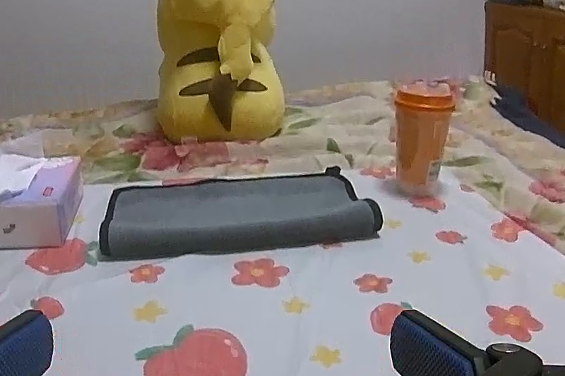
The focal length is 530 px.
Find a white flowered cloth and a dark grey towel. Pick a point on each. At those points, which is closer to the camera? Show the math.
White flowered cloth: at (253, 353), depth ~ 37.4 cm
Dark grey towel: at (210, 216), depth ~ 56.2 cm
Compare the depths: 37.4 < 56.2
Closer to the camera: white flowered cloth
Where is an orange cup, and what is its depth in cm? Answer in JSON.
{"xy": [422, 104], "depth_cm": 59.3}
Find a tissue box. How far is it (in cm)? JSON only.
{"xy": [37, 216], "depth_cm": 52.3}
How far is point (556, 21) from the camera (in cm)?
145.7
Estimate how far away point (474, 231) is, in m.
0.54
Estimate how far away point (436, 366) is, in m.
0.11
